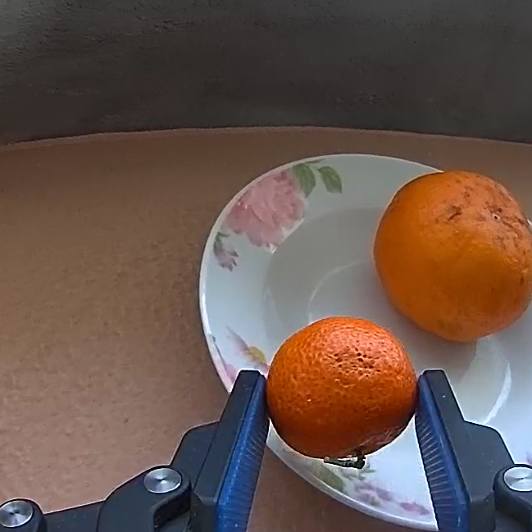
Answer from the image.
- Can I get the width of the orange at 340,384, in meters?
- 0.034 m
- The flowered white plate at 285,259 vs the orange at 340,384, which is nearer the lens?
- the orange
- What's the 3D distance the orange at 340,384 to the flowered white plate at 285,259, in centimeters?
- 10.9 cm
